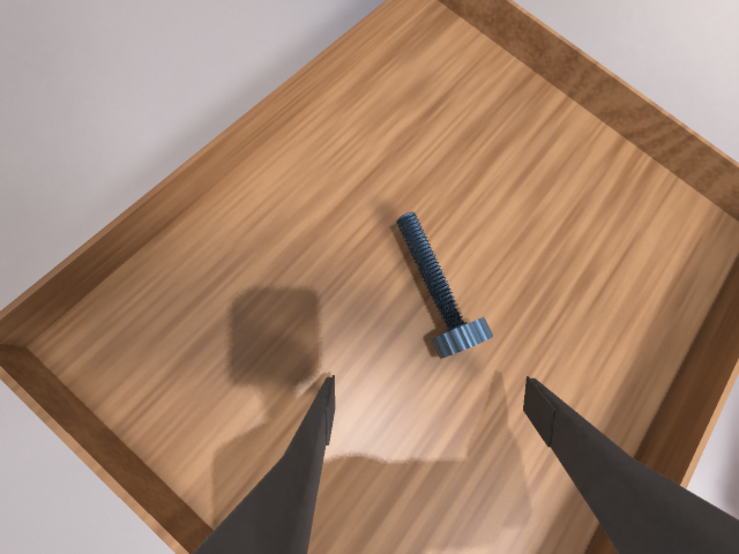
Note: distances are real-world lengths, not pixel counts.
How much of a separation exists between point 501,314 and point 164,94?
20.0 centimetres

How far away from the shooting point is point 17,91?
0.597 ft

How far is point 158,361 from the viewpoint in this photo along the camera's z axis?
153 millimetres

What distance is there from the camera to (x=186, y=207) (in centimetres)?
17.1

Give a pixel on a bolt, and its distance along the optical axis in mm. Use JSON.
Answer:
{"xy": [441, 293], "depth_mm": 159}

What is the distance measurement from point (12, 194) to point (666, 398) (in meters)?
0.311

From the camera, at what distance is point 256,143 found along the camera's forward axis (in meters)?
0.181

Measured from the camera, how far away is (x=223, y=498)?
0.467 ft

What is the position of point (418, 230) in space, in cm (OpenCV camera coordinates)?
(2.2, -2.1, 16.5)

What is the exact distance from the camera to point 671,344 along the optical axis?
18.2 cm

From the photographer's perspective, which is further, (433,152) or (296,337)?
(433,152)

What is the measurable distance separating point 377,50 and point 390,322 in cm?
15.4

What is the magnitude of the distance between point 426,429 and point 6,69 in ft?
0.862

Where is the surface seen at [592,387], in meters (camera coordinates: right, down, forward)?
(0.102, 0.050, 0.171)

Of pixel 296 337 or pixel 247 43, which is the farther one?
pixel 247 43

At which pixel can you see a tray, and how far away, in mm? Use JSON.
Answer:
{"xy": [333, 285], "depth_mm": 170}

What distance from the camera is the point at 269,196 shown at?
179 millimetres

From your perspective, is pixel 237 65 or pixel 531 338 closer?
pixel 531 338

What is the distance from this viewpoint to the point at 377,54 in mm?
210
